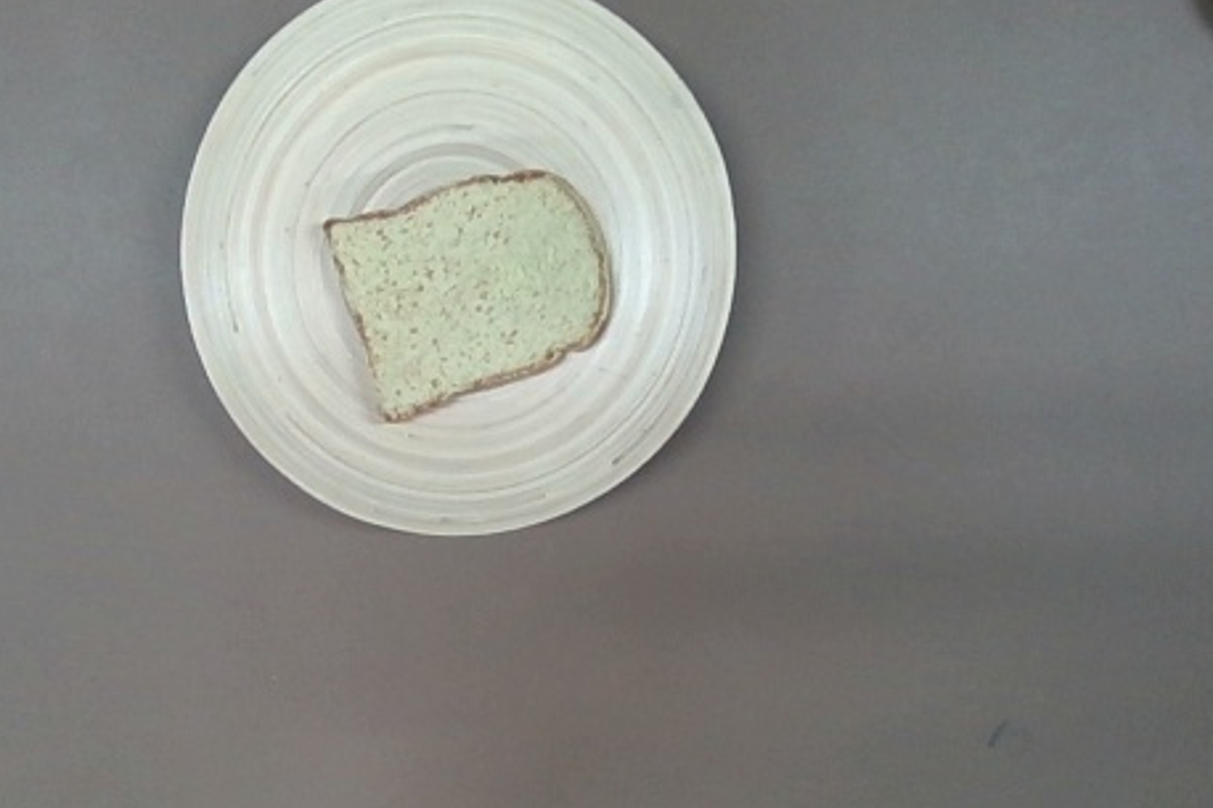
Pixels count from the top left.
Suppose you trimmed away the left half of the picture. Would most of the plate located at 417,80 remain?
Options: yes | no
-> no
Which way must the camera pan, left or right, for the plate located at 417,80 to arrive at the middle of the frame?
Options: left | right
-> left
